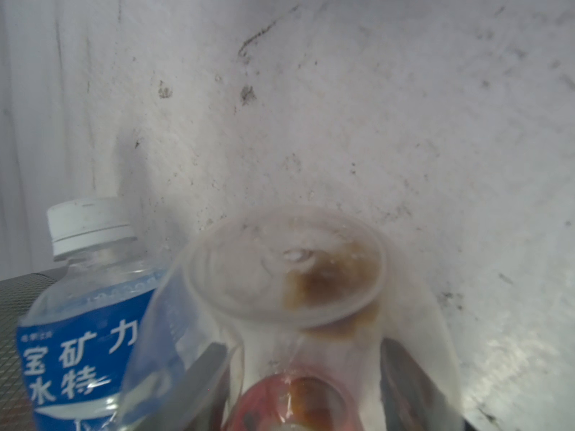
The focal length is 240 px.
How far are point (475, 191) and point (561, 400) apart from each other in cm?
6.8

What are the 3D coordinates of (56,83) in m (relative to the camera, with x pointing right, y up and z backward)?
(-0.169, 0.091, -0.186)

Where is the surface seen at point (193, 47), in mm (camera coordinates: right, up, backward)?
(-47, 80, -123)

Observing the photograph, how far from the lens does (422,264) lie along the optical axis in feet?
0.29

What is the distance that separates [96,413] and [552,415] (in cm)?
15.8

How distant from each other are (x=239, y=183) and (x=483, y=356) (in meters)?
0.12

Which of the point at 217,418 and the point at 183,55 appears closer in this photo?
the point at 217,418

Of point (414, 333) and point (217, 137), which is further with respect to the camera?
point (217, 137)

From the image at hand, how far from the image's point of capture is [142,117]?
0.15m

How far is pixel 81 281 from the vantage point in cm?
11.4

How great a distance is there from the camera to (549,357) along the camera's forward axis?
0.243 ft

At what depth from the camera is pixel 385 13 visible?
0.268ft

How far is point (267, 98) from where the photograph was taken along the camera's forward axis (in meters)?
0.11

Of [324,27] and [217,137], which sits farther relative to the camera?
[217,137]

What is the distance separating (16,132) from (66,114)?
87 millimetres

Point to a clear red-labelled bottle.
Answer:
(297, 279)

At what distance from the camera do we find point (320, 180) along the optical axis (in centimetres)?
10.1

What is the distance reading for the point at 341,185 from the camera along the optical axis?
9.8 centimetres
